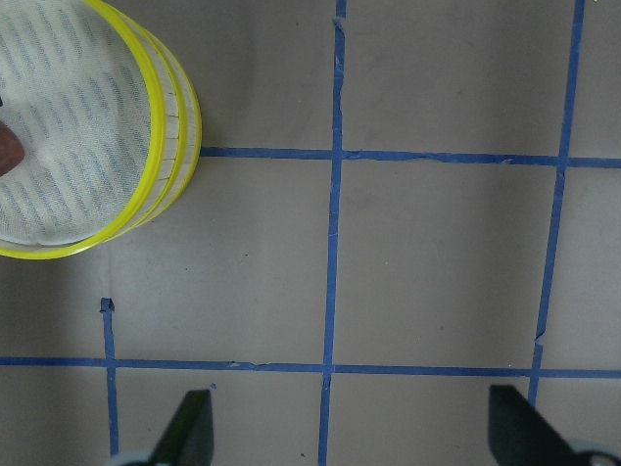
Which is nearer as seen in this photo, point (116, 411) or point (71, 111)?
point (71, 111)

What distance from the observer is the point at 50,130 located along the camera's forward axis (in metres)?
0.381

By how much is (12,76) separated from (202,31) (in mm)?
173

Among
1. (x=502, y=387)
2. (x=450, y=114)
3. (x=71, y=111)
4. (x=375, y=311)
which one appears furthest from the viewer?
(x=375, y=311)

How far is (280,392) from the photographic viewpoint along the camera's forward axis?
20.38 inches

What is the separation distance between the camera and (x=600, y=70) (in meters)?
0.455

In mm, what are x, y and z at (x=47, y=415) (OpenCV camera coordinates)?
(-304, 211, 525)

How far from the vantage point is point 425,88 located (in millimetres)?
460

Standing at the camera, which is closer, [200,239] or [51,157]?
[51,157]

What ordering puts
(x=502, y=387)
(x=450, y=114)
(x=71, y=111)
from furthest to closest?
(x=450, y=114) → (x=71, y=111) → (x=502, y=387)

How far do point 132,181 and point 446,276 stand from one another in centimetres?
32.9

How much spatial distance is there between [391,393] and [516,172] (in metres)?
0.278

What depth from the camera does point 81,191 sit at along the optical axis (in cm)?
38.9

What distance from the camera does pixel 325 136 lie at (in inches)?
18.44

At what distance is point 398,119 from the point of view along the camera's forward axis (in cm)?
46.5

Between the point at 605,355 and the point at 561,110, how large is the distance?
27.9 centimetres

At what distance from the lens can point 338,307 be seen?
500 mm

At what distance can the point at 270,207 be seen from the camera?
48.1 cm

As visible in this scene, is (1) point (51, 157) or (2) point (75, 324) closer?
(1) point (51, 157)

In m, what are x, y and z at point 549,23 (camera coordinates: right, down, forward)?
(0.237, -0.207, 0.448)

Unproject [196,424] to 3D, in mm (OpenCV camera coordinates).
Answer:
(-32, 53, 126)

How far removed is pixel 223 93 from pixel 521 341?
1.372ft

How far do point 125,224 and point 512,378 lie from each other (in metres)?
0.440
